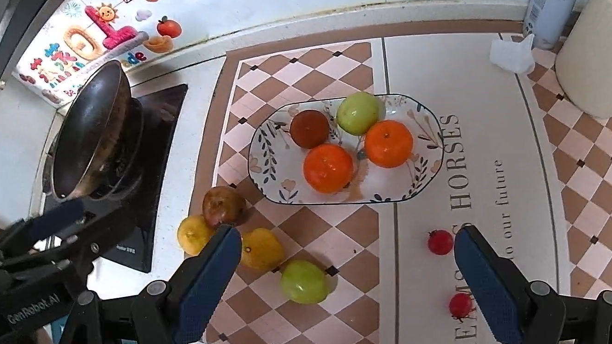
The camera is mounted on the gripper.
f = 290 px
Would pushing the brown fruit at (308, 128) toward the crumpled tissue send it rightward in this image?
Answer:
yes
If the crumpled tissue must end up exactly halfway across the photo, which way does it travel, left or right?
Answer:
left
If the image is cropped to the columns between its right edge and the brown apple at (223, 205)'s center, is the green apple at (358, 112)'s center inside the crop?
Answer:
yes
